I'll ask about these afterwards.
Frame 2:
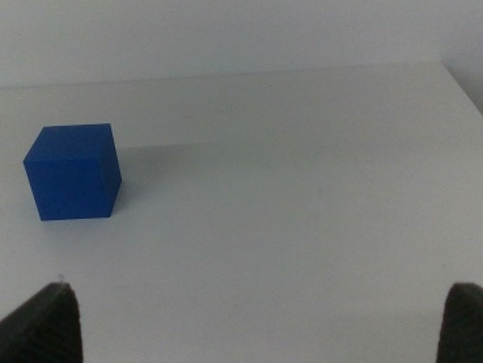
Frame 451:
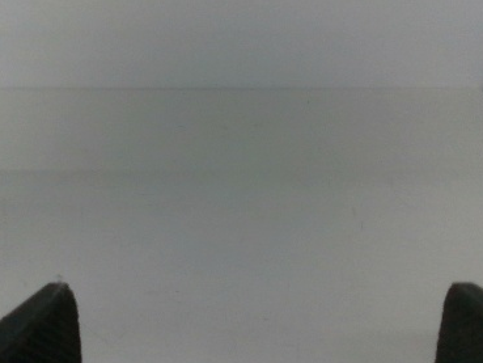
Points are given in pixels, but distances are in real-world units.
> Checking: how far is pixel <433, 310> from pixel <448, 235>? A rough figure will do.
Roughly 0.08 m in a straight line.
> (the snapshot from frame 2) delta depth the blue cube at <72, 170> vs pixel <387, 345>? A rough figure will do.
Looks like 0.09 m.
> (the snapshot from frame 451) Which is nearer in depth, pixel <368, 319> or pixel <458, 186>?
Pixel <368, 319> sits closer.
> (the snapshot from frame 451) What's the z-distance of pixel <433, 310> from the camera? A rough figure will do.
Estimated at 0.35 m.
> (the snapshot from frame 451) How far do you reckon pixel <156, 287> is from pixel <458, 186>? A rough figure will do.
It comes to 0.25 m.
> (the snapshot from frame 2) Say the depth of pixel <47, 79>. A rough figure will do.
Depth: 0.63 m.
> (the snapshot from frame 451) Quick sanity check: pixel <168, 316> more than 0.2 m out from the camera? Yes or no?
yes
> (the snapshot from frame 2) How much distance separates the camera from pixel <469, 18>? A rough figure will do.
Roughly 0.61 m.
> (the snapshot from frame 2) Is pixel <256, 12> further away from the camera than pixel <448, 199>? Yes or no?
yes
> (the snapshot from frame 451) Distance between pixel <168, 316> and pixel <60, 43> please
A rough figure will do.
0.38 m
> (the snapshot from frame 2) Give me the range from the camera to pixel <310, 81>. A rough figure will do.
It's roughly 0.61 m from the lens.
